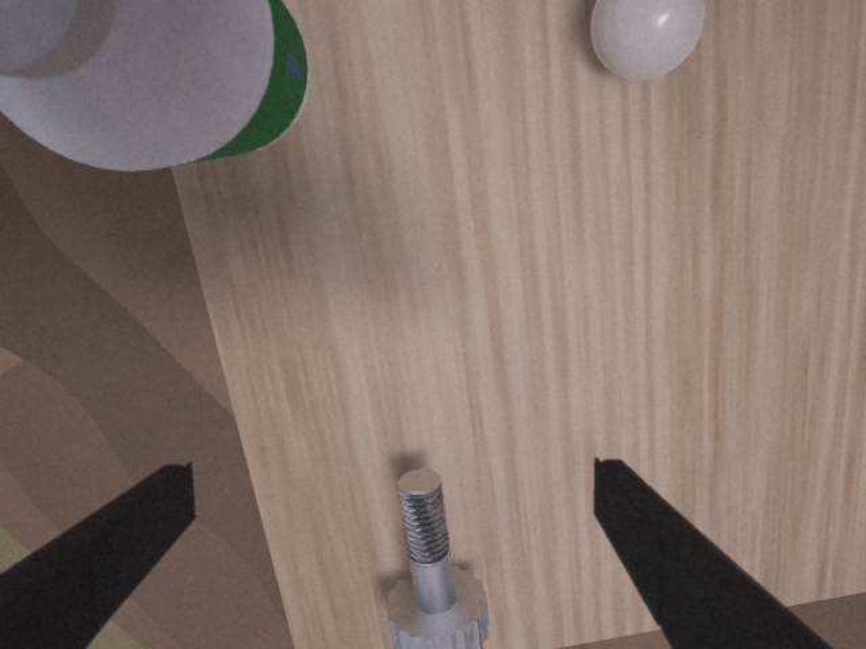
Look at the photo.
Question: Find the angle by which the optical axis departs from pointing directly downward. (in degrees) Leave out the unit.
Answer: 18

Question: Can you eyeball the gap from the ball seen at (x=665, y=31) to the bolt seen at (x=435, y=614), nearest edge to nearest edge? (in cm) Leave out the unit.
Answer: 18.0

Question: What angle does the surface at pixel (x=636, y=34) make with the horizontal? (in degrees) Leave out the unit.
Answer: 36

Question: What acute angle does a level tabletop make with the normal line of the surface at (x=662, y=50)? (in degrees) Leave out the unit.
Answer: 53

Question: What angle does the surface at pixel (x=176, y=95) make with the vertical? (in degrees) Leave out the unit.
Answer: 30

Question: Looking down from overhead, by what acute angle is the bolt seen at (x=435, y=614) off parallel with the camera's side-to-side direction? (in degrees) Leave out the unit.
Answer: 83

